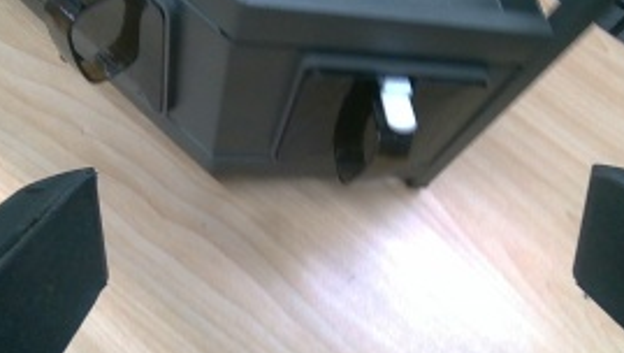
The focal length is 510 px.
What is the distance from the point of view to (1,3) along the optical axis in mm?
314

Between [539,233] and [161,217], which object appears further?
[539,233]

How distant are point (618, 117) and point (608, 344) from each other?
0.18 meters

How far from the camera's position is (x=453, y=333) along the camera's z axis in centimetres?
29.6

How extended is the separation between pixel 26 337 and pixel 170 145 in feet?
0.80

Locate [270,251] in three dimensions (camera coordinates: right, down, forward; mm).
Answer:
(-24, 43, 289)

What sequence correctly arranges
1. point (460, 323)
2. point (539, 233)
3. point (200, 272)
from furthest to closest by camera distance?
point (539, 233) > point (460, 323) > point (200, 272)

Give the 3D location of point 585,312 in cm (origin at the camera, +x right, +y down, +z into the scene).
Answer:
(16.8, 8.3, 32.1)

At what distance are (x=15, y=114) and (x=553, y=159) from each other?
1.166 feet

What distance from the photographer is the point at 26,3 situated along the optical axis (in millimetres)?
307

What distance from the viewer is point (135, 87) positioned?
0.27m

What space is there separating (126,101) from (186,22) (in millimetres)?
130

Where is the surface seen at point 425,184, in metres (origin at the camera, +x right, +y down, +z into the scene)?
(0.070, 0.005, 0.318)

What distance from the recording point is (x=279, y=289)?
282 millimetres

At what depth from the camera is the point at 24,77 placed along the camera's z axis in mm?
297

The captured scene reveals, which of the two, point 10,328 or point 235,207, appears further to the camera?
point 235,207

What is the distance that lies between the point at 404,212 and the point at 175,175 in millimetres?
142

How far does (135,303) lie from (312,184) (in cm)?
12.1

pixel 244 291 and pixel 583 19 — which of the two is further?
pixel 244 291

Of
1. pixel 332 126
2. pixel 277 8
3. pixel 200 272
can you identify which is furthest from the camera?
pixel 200 272

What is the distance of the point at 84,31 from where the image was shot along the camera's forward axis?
222mm

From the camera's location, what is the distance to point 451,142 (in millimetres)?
269

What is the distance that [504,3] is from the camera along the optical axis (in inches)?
8.84
